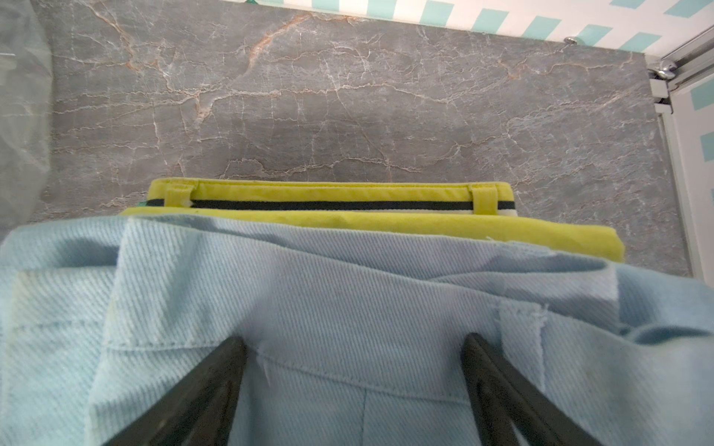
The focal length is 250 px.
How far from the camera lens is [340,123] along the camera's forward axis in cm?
22.9

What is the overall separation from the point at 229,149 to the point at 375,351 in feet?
0.640

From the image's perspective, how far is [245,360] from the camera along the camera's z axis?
9.6 centimetres

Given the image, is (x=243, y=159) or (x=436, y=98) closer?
(x=243, y=159)

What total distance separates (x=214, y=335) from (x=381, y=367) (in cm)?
6.3

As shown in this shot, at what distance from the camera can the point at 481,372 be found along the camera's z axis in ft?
0.273

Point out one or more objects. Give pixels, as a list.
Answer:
- light blue trousers [348,289]
- yellow trousers [348,225]

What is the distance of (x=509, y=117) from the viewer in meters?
0.245

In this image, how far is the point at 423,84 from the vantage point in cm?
24.4

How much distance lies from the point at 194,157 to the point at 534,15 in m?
0.373

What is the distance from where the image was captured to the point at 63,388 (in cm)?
8.5

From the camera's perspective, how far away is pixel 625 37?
28.7 centimetres

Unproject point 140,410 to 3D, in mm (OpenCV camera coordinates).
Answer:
(-71, 61, 84)

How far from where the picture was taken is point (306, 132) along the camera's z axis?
22.4 cm

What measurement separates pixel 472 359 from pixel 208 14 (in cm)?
32.8

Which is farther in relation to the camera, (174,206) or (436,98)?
(436,98)

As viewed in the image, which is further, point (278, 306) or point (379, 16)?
point (379, 16)

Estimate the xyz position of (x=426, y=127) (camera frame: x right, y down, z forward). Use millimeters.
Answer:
(70, -78, 235)
